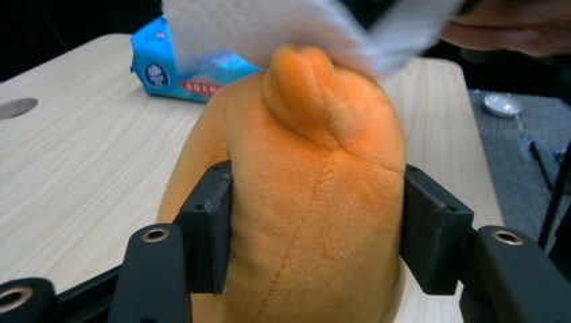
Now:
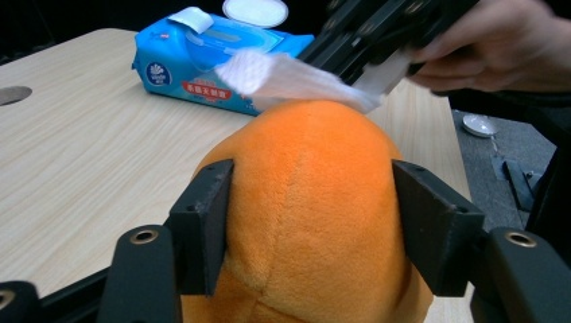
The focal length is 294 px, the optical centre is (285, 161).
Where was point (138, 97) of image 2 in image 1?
[139, 100]
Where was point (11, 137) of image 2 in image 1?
[17, 149]
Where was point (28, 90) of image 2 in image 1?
[35, 101]
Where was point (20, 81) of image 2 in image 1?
[27, 93]
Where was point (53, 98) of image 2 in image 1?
[57, 108]
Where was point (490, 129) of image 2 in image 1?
[515, 108]
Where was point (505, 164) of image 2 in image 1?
[533, 144]
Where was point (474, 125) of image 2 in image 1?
[497, 105]
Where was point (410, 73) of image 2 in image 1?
moved
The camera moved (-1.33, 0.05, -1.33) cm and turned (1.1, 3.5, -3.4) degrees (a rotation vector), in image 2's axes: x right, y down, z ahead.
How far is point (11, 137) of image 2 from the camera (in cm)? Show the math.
Same point in image 1: (17, 149)
Lens distortion: small
Corrected for the turn = (17, 149) rotated by (-1.1, -3.5, 3.4) degrees = (-16, 137)
Disparity in x = -16 - 11 = -27 px
Pixels from centre = -16 - 285 = -301 px
Depth = (focal length * move right - pixels from centre * move ahead) / disparity = (294 * (-1.33) - (-301) * (-1.33)) / (-27) = (-391.02 - 400.33) / (-27) = -791.35 / (-27) = 29.3 cm
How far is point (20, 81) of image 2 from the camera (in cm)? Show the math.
Same point in image 1: (27, 93)
Lens distortion: small
Corrected for the turn = (27, 93) rotated by (-1.1, -3.5, 3.4) degrees = (-1, 79)
Disparity in x = -1 - 20 = -21 px
Pixels from centre = -1 - 285 = -286 px
Depth = (focal length * move right - pixels from centre * move ahead) / disparity = (294 * (-1.33) - (-286) * (-1.33)) / (-21) = (-391.02 - 380.38) / (-21) = -771.4 / (-21) = 36.7 cm
